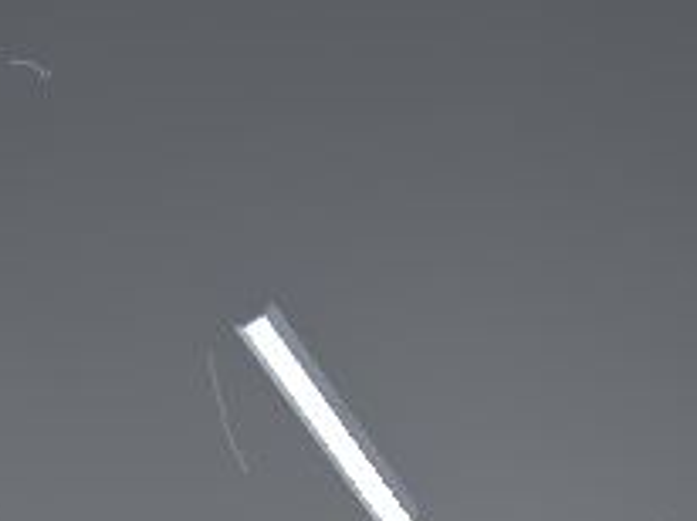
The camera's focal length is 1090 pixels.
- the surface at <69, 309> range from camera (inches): 5.4
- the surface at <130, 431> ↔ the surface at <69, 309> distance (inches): 0.7
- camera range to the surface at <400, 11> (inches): 5.1
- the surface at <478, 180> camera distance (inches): 5.4
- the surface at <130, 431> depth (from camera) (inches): 5.6
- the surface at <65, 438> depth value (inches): 5.6
